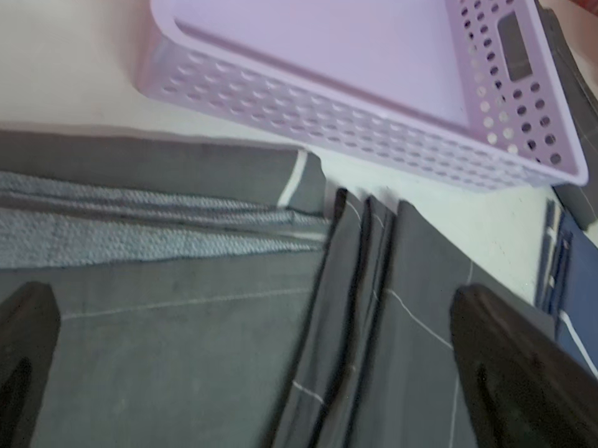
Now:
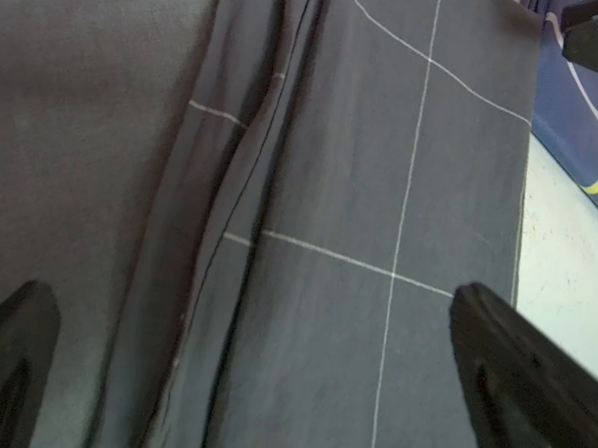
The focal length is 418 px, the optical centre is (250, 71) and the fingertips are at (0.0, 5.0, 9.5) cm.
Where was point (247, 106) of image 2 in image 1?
[330, 389]
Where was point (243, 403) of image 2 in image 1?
out of view
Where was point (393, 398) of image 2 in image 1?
out of view
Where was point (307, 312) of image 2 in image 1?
out of view
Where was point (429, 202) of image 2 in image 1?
out of view
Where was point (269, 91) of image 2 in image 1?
[344, 379]
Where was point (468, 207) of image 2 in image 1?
out of view
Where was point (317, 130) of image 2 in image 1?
[377, 414]
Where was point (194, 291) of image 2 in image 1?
out of view
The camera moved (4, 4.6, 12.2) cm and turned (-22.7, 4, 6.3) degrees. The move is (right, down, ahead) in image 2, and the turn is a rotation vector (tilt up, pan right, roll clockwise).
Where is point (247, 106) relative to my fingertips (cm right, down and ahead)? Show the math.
In image 1: (330, 389)
Lens distortion: small, but non-square pixels can throw off triangulation
Depth ≈ 16.2 cm
Right of the camera = (x − centre x) × depth / focal length = (247 − 250) × 16.2 / 418 = -0.1 cm
Down from the camera = (y − centre y) × depth / focal length = (106 − 71) × 16.2 / 418 = 1.4 cm
From the fingertips = (right, down, depth) − fingertips = (-0.1, 1.4, 16.2) − (0.0, 5.0, 9.5) = (-0.1, -3.6, 6.7) cm
Between the fingers? no
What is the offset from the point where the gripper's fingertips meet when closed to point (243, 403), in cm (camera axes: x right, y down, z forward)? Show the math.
In image 1: out of view, so can't triangulate
Depth ≈ 14.7 cm
Right of the camera ≈ -0.2 cm
Down from the camera ≈ 11.0 cm
From the fingertips = (right, down, depth) − fingertips = (-0.2, 11.0, 14.7) − (0.0, 5.0, 9.5) = (-0.2, 6.0, 5.2) cm
Between the fingers? no
